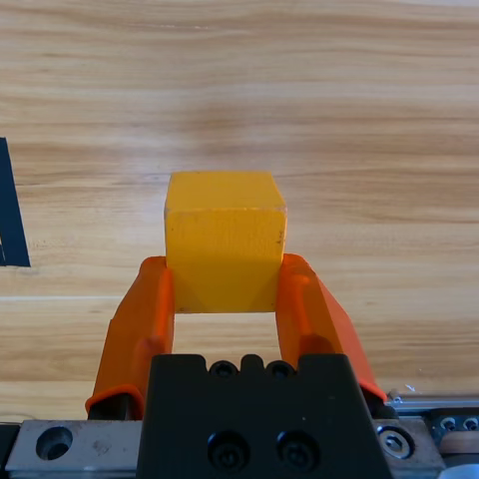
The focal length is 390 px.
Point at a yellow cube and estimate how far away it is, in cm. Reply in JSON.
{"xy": [224, 215], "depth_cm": 12.5}
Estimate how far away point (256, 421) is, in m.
0.069
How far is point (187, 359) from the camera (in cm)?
8.2
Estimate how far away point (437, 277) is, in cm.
32.2
